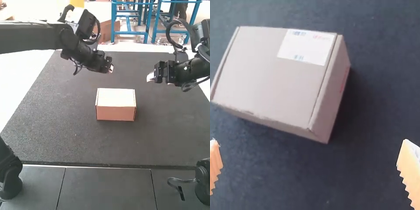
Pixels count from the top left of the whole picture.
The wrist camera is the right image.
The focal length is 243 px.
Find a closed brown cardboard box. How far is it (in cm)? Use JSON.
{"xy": [273, 83], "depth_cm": 30.8}
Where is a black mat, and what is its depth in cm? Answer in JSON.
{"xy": [382, 65], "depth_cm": 37.0}
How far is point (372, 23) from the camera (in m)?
0.40
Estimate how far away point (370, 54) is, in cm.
38.2
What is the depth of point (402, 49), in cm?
36.8
